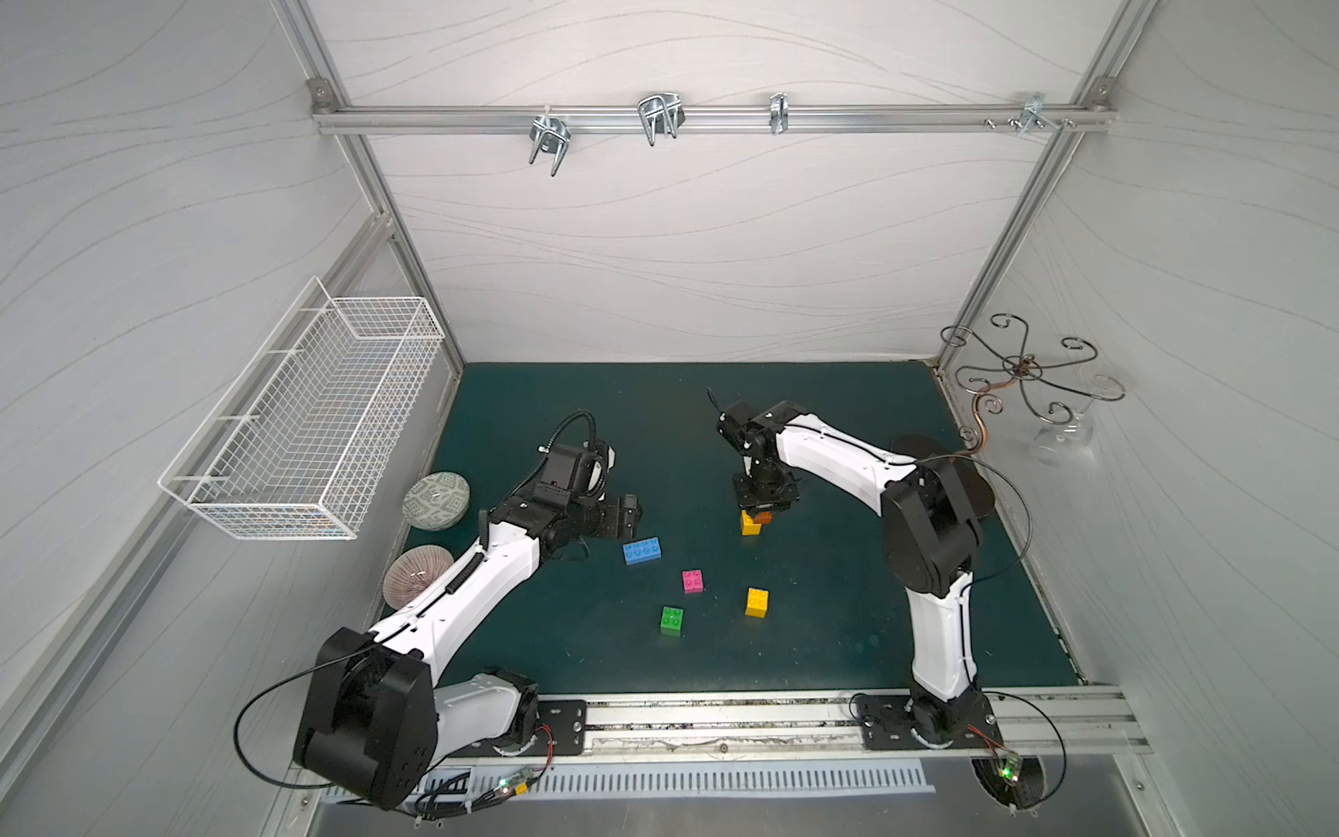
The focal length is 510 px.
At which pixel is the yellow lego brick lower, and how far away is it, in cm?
(757, 600), 83.5 cm
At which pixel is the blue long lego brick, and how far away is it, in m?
(637, 552), 0.916 m
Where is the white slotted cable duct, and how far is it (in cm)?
(478, 781), 71.0 cm
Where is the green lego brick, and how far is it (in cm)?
(672, 618), 81.8 cm
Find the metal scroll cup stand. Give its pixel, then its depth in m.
(992, 380), 0.816 m
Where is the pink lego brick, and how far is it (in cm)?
(693, 579), 88.1 cm
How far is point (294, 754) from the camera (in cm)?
41.7
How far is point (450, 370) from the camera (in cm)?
124.1
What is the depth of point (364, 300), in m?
0.770
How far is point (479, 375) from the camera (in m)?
1.226
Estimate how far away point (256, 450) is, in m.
0.637
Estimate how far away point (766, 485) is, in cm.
79.4
